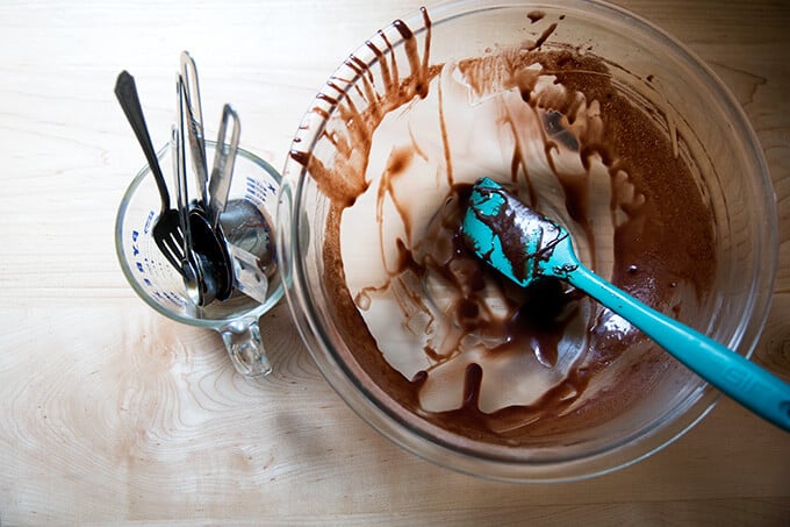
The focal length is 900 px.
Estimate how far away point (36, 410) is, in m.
0.517
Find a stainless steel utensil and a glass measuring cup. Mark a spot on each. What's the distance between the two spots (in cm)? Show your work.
Stainless steel utensil: at (192, 258), depth ≈ 46.1 cm
Glass measuring cup: at (171, 283), depth ≈ 49.5 cm
Offset in the image plane ≈ 2.3 cm
Depth offset = 49.5 − 46.1 = 3.4 cm
Distance = √(offset in the image plane² + depth offset²) = √(2.3² + 3.4²) = 4.1 cm
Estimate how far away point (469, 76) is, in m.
0.487
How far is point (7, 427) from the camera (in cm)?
51.6
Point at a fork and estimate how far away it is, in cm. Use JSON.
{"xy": [166, 214], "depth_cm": 46.1}
